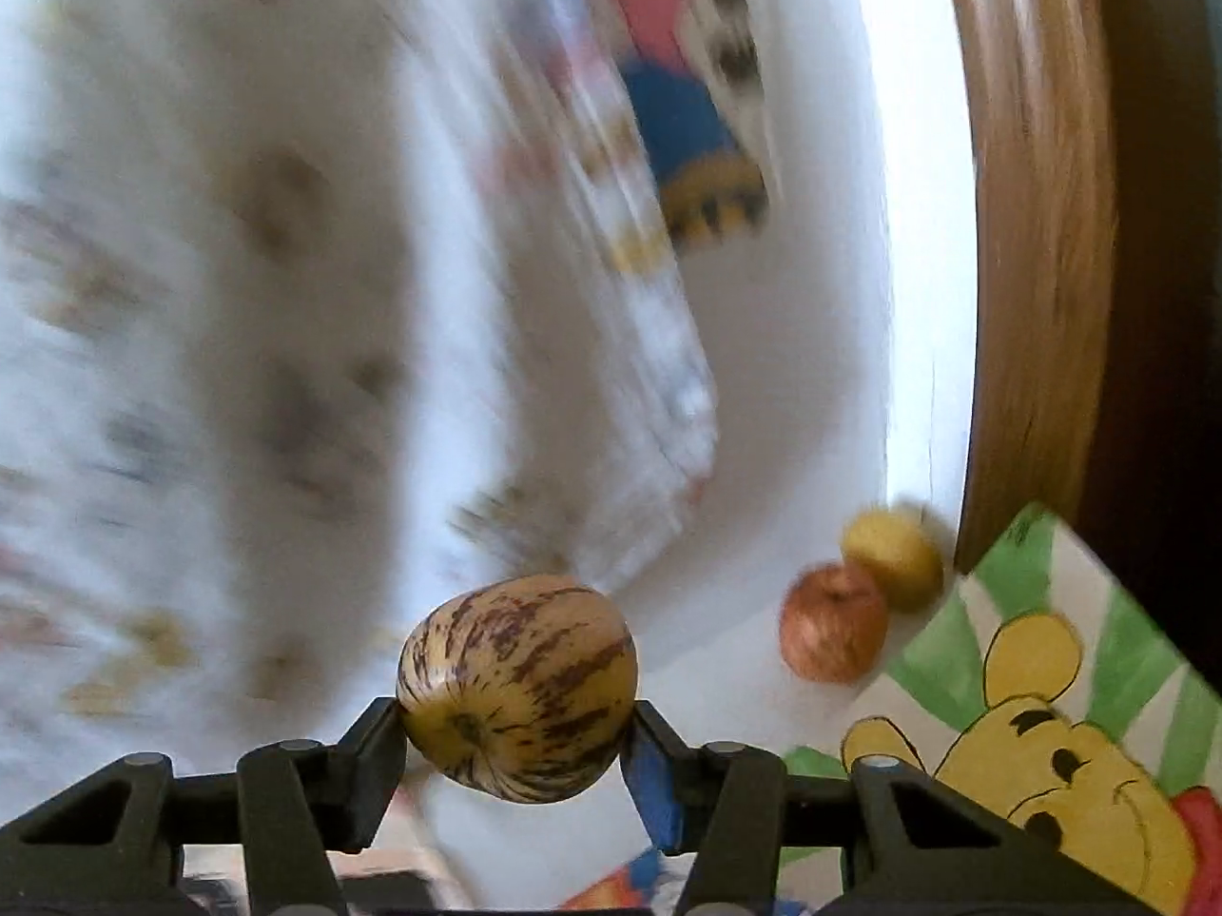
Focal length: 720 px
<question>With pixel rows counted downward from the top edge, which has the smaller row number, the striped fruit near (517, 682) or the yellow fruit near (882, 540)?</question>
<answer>The yellow fruit</answer>
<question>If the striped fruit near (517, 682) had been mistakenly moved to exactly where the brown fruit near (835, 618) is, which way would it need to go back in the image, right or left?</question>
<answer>Left</answer>
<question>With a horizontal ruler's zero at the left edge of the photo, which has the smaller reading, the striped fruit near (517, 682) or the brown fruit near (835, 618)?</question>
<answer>The striped fruit</answer>
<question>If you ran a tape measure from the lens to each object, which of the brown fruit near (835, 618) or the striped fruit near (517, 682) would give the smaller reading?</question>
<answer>The striped fruit</answer>
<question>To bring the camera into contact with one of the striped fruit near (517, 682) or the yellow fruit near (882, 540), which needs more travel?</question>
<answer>The yellow fruit</answer>
